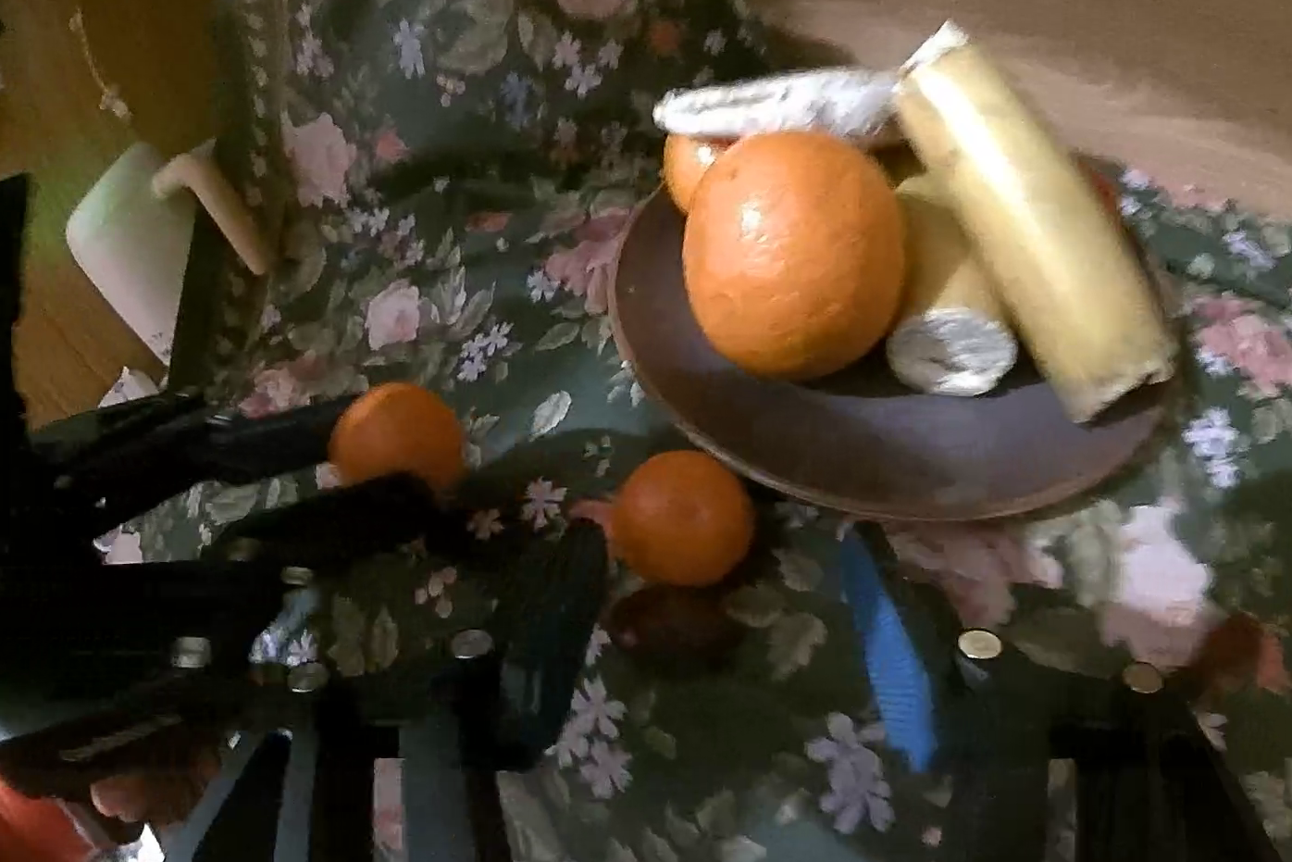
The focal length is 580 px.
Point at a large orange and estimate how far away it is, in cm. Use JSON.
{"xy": [795, 235], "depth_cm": 12.2}
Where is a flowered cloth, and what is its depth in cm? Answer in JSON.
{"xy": [446, 81], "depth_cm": 21.1}
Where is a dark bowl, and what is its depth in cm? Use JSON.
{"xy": [857, 444], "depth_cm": 14.8}
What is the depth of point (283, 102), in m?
0.207
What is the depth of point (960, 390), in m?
0.154
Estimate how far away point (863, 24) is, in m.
0.239
